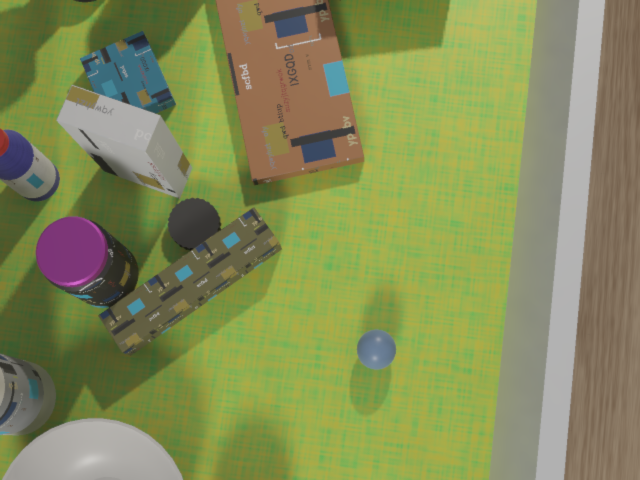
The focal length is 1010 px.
Judging by eye, the box at 125,140 is 35.8 inches from the camera.
Of the point at 538,264 and the point at 344,161, the one farther from the camera is the point at 344,161.
The direct distance between the point at 471,395 and the cap at 193,222 works out to 13.3 inches.
Measured from the camera, the cap at 193,222 is 41.5 inches away.
The estimated distance from the point at 538,264 to the jar at 86,261 is 16.0 inches.
Measured from the camera, the point at 13,373 is 36.4 inches away.
The jar at 86,261 lies at roughly 36.5 inches from the camera.
The range from the camera to the point at 410,192 is 42.0 inches.
